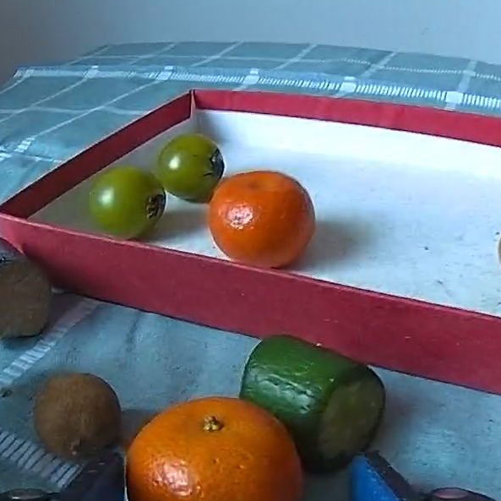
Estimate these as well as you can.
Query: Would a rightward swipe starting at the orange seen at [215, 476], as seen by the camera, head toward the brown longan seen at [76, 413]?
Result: no
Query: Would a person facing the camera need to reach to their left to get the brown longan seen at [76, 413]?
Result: no
